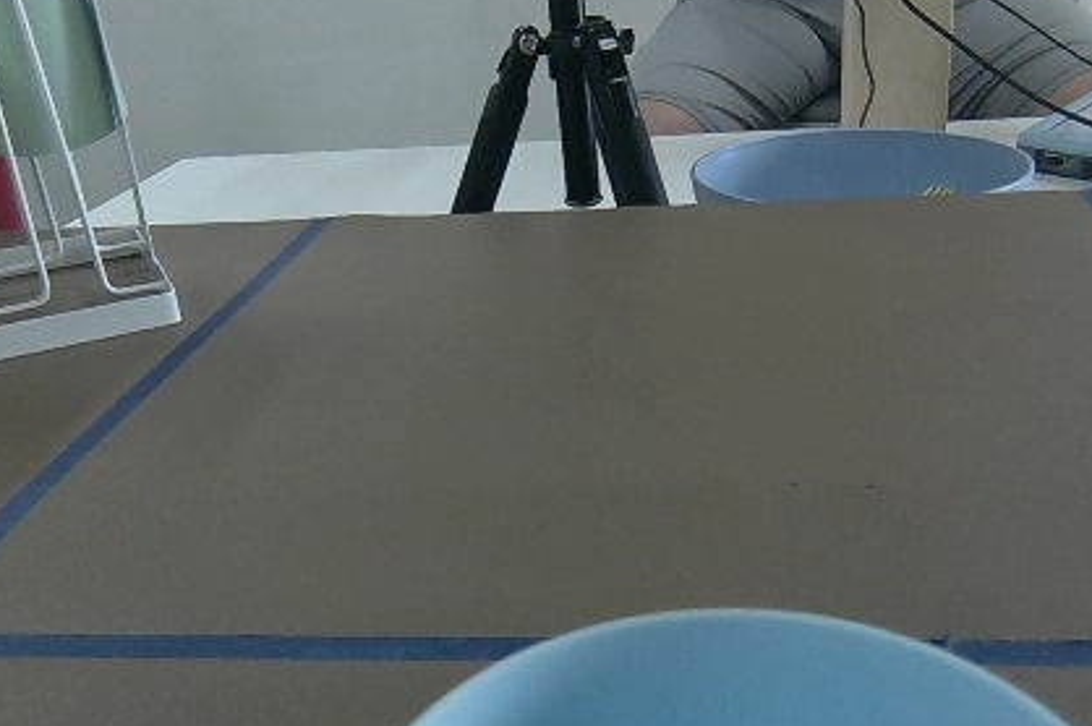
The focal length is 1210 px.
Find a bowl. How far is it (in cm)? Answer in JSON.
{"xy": [842, 163], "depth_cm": 79.3}
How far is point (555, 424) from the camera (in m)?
0.408
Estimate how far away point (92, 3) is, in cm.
50.9
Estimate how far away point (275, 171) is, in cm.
125.3
